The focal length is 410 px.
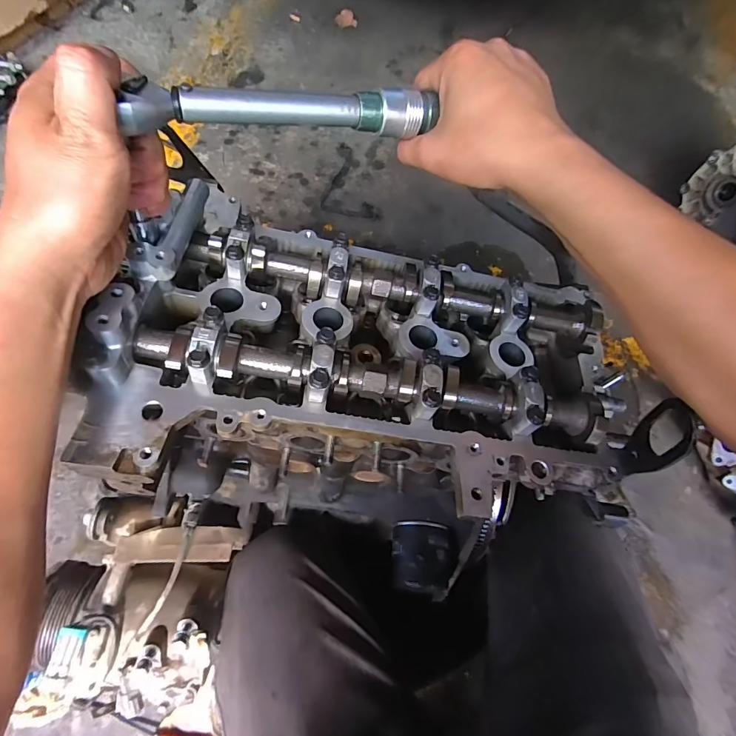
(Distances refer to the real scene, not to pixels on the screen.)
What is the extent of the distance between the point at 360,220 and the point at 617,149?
2.686 ft

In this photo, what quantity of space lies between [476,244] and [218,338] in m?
0.84

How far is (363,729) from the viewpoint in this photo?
1.245 ft

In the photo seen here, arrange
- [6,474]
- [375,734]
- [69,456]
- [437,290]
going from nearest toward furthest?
[6,474], [69,456], [437,290], [375,734]

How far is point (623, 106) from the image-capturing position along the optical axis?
3.816ft

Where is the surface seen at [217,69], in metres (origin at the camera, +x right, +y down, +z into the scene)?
(-0.439, -0.869, 1.198)

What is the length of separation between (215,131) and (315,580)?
1.12 meters

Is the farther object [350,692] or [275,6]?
[275,6]

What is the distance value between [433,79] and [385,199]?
773 millimetres

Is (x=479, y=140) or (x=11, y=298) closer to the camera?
(x=11, y=298)

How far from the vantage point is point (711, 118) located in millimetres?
1118

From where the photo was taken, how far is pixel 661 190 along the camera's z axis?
1.19 metres

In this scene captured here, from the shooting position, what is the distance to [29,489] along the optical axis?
0.20 meters

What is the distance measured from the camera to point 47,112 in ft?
0.64

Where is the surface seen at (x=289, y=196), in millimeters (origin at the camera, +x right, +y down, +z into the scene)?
(-192, -421, 1010)

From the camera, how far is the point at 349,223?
992 millimetres

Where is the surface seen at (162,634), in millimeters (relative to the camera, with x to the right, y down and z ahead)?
(-214, 278, 429)

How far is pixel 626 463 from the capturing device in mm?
316

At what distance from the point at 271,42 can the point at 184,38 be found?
26.1 cm

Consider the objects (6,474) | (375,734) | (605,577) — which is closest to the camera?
(6,474)

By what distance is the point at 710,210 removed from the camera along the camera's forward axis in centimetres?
90.8

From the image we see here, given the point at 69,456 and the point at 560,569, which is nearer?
the point at 69,456

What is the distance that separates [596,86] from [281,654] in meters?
1.57
